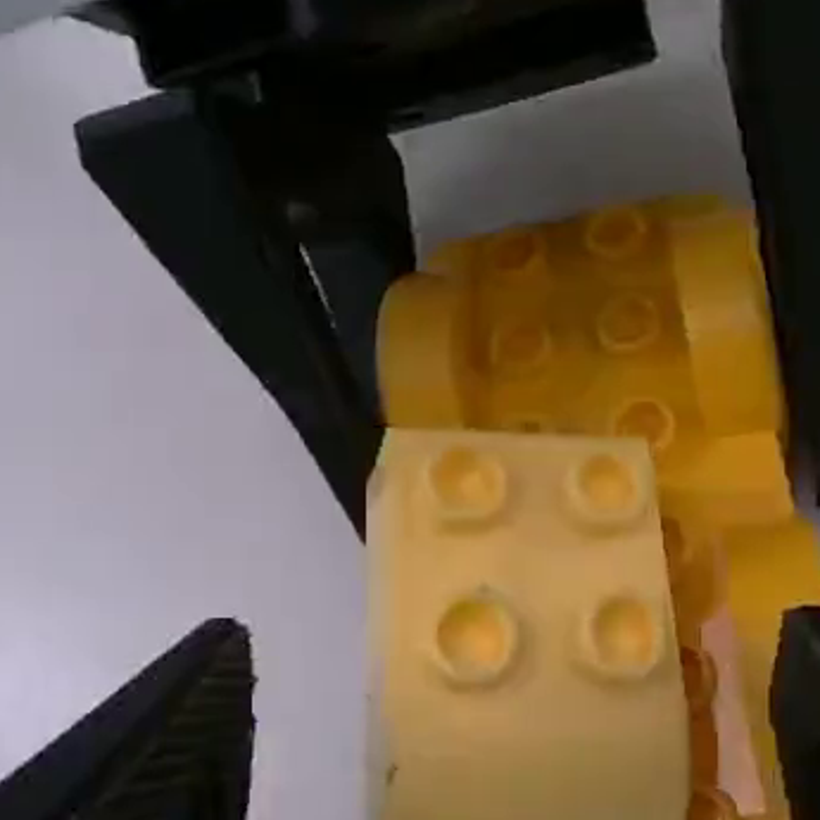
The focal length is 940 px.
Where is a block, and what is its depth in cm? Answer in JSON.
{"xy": [526, 664], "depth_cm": 9.3}
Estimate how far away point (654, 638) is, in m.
0.093
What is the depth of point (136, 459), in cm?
18.2
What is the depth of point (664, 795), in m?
0.089
